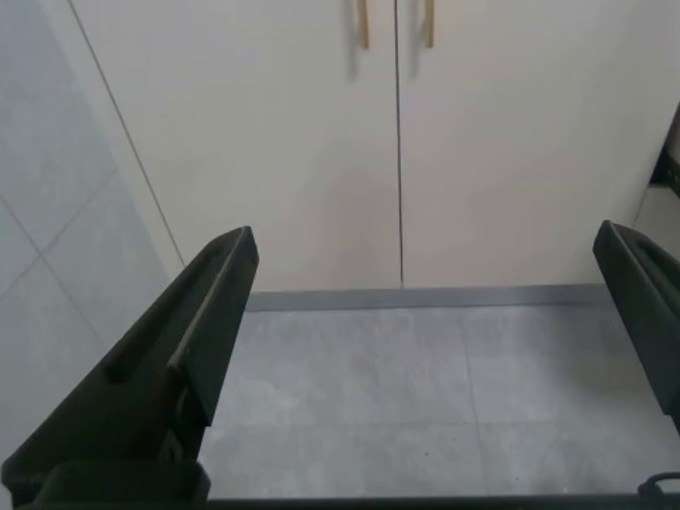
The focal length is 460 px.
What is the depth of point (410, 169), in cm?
72.6
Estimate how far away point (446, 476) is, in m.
0.752
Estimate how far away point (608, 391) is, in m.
0.857
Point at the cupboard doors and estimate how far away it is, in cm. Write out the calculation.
Location: (366, 142)
Opposite edges: (133, 145), (397, 145)
Apparent span = 397 - 133 = 264 px
True span ~ 39.3 cm
Depth = focal length * true span / apparent span = 460 * 39.3 / 264 = 68.5 cm
